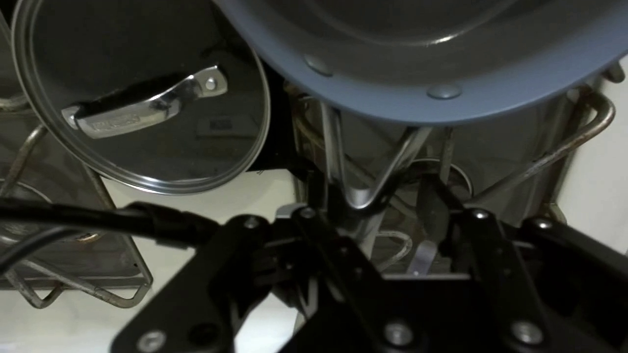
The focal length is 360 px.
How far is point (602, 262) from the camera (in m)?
0.11
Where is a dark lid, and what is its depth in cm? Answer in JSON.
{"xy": [148, 157], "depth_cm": 28.7}
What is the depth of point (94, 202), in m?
0.34
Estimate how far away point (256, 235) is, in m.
0.12
